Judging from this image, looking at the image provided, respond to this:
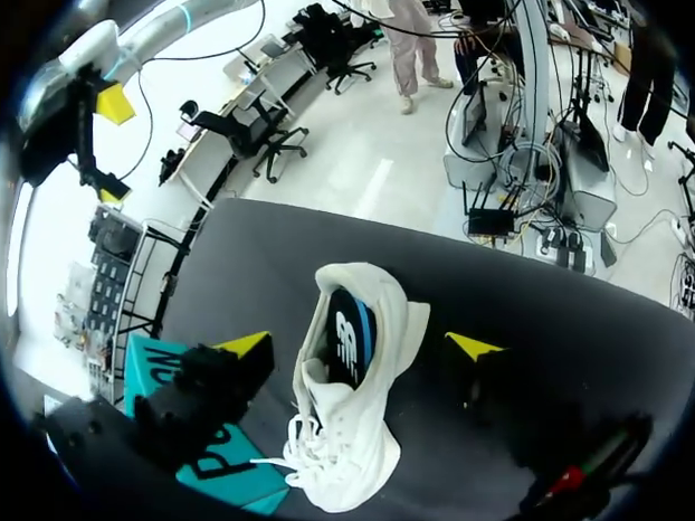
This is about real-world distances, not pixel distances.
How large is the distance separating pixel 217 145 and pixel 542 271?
3176 millimetres

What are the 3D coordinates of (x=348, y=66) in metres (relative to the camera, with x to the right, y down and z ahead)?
(-0.011, -2.278, 2.081)

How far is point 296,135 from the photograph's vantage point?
7.035 feet

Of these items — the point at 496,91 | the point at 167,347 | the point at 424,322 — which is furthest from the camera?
the point at 496,91

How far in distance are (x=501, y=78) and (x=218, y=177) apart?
3.184 m

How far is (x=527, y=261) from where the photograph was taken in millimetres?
199

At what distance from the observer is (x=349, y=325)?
0.582 feet

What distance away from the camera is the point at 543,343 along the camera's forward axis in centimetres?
16.2

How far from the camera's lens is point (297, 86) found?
115.14 inches

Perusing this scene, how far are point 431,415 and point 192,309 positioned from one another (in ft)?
1.819

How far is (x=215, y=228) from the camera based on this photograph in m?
0.571

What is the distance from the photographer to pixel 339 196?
1502 millimetres

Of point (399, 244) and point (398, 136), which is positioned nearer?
point (399, 244)

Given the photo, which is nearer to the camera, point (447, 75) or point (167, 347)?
point (167, 347)

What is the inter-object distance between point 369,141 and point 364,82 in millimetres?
1212

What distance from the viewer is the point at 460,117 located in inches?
32.00

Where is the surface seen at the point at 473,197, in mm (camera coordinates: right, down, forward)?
(545, -272, 894)

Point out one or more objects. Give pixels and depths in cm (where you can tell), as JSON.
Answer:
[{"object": "dark insole", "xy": [350, 331], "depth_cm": 17.6}, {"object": "shoe", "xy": [352, 438]}]
